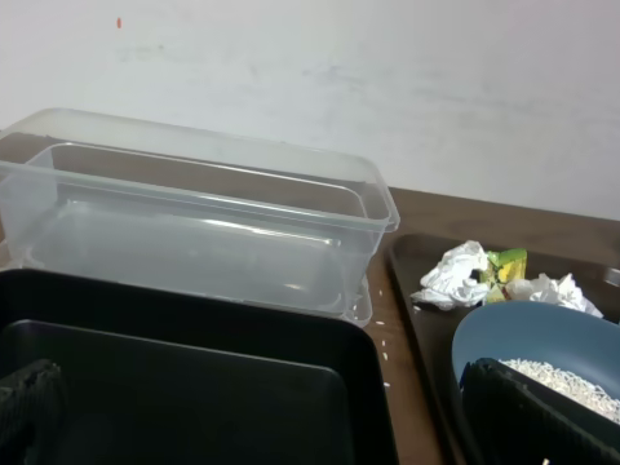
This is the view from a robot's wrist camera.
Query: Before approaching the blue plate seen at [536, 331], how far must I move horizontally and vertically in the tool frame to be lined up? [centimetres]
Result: 21.9 centimetres right, 14.4 centimetres down
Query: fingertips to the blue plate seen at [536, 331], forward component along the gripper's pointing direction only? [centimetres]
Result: ~19.4 centimetres
